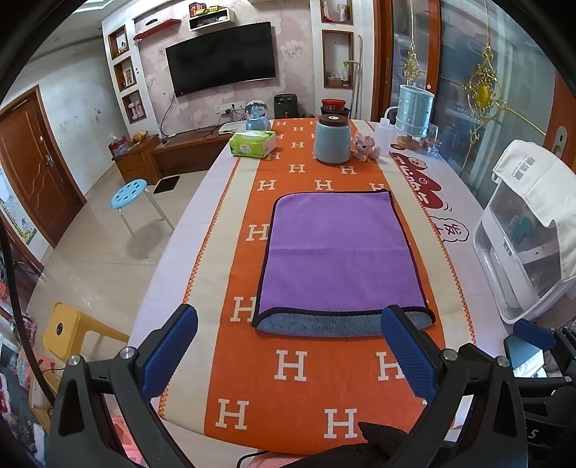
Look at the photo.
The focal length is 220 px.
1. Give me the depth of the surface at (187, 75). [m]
1.66 m
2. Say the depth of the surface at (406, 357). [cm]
8 cm
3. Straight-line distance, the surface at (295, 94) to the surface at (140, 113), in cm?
187 cm
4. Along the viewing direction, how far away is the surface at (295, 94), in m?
1.80 m
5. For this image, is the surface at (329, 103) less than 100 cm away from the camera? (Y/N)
N
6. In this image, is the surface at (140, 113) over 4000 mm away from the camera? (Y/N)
N
